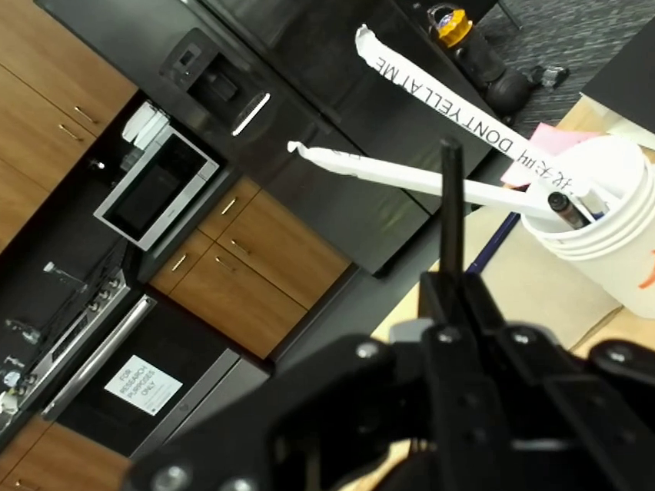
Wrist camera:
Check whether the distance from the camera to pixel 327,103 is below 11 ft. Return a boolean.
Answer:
true
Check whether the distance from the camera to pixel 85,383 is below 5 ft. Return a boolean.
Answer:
false
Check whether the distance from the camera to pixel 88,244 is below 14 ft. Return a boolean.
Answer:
true
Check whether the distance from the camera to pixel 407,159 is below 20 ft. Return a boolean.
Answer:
true
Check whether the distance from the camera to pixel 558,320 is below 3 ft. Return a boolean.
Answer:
true
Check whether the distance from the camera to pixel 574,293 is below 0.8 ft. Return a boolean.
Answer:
false
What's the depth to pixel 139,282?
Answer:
about 8.6 ft
